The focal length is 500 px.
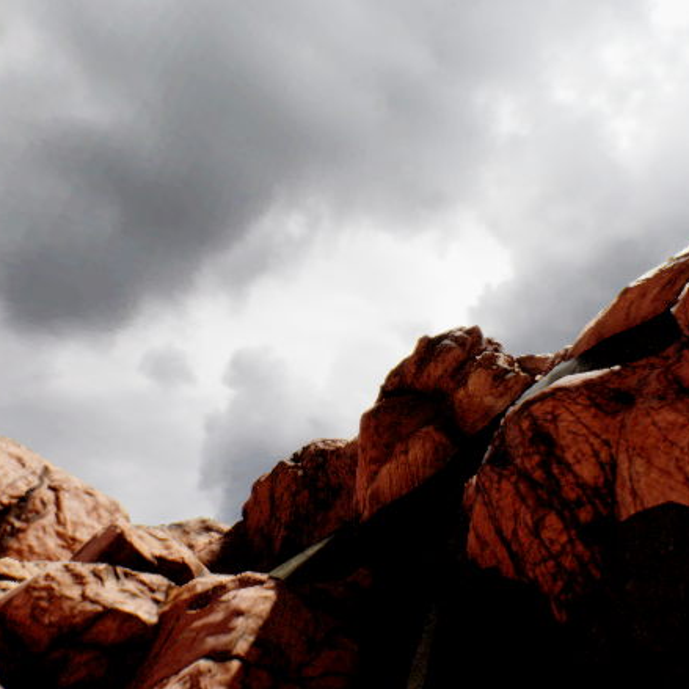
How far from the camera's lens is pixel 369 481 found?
97.5ft

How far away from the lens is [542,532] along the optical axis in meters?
11.4

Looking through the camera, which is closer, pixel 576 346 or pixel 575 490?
pixel 575 490

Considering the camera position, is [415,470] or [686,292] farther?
[415,470]

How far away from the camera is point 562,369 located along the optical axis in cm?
1692

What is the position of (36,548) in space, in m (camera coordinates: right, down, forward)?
(-36.12, 23.70, 60.64)

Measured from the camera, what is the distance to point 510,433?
13.5 metres

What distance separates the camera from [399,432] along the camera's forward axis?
96.8 ft

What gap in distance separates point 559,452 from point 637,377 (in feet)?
8.09

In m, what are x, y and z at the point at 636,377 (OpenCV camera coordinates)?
(6.67, 0.71, 11.73)

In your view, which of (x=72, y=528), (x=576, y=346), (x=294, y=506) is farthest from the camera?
(x=72, y=528)

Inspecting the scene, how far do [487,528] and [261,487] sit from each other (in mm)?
41184

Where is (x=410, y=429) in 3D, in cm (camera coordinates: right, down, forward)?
(377, 475, 2941)

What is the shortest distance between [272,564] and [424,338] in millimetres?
23300

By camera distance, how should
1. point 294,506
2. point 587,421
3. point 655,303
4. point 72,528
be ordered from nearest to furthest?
point 587,421
point 655,303
point 294,506
point 72,528

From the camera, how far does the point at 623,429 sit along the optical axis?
11026 mm

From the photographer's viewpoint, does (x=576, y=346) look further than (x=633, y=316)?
Yes

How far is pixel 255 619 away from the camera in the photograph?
683 inches

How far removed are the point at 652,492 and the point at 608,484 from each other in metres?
1.06

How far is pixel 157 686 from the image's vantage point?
16.2 m

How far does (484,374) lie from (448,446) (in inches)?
174

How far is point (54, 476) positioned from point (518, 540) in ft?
228

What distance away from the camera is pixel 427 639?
45.1 ft
